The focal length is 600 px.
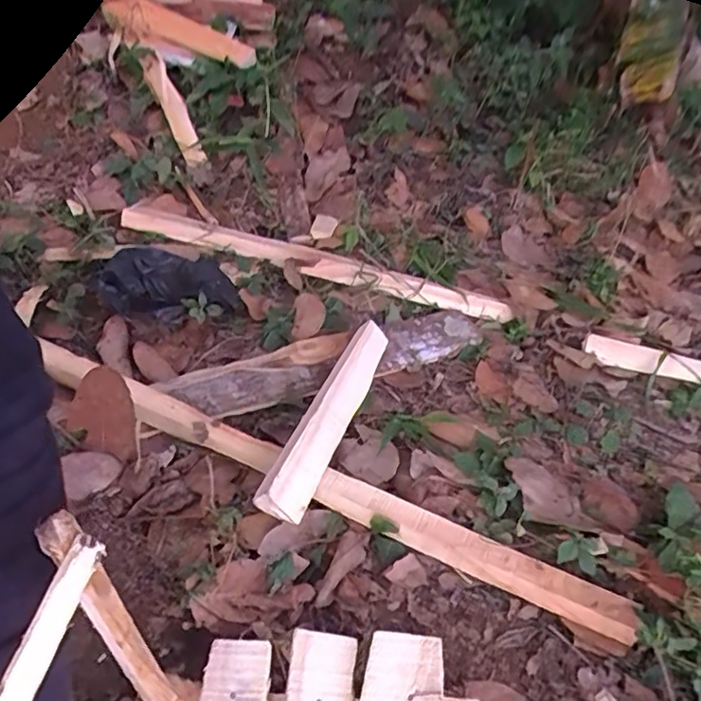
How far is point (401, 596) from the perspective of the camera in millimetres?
590

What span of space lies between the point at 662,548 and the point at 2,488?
594 mm

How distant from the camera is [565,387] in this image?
847 mm

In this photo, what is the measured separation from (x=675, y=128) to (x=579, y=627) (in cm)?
100.9

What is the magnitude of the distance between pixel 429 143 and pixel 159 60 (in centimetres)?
54.9

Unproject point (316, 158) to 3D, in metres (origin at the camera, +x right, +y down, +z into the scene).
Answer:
(-0.065, -0.373, 1.160)

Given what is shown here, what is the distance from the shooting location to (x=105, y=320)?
2.680 feet

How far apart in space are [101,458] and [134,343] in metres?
0.199

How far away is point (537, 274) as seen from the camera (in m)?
1.075

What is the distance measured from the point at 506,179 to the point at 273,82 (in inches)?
20.79

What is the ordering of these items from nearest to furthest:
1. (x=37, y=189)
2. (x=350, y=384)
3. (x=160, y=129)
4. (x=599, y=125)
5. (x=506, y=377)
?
(x=350, y=384)
(x=506, y=377)
(x=37, y=189)
(x=160, y=129)
(x=599, y=125)

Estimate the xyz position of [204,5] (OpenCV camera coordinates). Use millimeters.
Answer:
(-308, -726, 1254)

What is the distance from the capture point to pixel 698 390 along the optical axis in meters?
0.822

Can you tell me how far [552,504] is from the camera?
2.206 ft

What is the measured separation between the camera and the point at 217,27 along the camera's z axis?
1219mm

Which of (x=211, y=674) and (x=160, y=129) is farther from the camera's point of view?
(x=160, y=129)

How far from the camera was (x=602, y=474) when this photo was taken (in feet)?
2.358

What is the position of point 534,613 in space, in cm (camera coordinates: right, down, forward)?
(18.2, 26.0, 59.0)

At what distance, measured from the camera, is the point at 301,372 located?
80.2cm

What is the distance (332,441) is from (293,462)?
71 mm

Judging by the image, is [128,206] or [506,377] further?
[128,206]

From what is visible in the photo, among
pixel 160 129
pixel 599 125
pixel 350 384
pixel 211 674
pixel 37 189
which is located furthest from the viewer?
pixel 599 125

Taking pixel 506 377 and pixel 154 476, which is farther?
pixel 506 377
